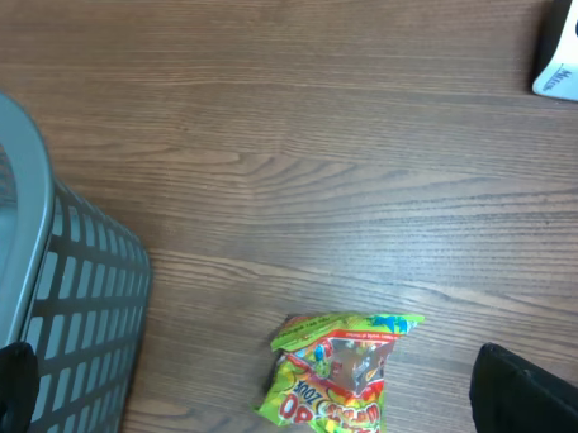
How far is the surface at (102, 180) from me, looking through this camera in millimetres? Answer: 483 mm
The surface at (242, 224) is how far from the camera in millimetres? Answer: 462 mm
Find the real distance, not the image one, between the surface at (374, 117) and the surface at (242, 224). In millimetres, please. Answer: 193 mm
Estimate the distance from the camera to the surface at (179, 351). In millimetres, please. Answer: 438 mm
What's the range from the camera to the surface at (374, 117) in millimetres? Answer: 478 mm
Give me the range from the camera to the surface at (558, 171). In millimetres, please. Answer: 454 mm
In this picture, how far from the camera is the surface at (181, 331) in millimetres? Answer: 442 mm
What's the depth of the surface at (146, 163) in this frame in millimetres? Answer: 484 mm
